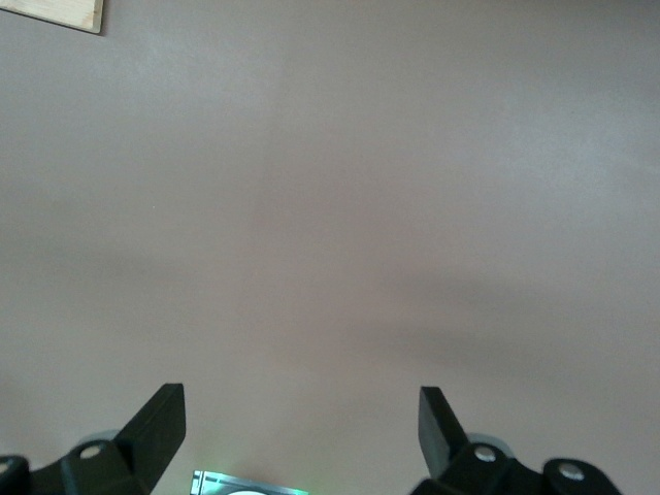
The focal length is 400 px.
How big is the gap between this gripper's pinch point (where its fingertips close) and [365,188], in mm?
416

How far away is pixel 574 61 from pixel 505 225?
22.6 cm

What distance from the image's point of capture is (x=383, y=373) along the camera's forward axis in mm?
613

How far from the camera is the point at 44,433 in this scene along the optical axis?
0.643 meters

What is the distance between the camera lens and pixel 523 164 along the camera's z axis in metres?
0.541

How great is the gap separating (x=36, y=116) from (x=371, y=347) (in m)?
0.567

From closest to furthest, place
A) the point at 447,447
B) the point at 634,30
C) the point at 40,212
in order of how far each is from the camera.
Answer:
the point at 447,447
the point at 634,30
the point at 40,212

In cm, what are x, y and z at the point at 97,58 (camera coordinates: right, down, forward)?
(-30.7, -24.9, 51.6)

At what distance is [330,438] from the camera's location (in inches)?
25.24

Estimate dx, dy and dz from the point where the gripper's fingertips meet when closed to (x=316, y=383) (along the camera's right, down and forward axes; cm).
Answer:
(-1.5, 14.8, 45.4)

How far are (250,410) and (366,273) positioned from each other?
0.290 metres

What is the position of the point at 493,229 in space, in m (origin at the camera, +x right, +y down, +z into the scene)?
(0.227, -0.028, 0.562)

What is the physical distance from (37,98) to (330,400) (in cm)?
59.5

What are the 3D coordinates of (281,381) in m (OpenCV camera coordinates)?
(-0.080, 0.205, 0.618)

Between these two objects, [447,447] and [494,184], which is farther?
[494,184]

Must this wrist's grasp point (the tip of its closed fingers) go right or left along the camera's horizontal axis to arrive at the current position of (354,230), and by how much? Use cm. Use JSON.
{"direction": "right", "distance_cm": 4.1}

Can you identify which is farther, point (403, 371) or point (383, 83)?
point (403, 371)

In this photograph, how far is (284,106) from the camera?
527 mm

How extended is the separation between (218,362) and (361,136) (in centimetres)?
39.7

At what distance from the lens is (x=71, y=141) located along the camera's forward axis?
540 mm

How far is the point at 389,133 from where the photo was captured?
0.534 meters

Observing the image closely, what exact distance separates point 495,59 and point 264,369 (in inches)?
21.42

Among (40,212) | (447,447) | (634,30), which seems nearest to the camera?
(447,447)

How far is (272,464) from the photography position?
654 millimetres

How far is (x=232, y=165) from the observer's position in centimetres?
54.5

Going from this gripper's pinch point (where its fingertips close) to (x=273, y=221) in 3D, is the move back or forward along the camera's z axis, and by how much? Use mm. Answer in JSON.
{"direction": "forward", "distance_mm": 398}

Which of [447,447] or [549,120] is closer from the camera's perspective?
[447,447]
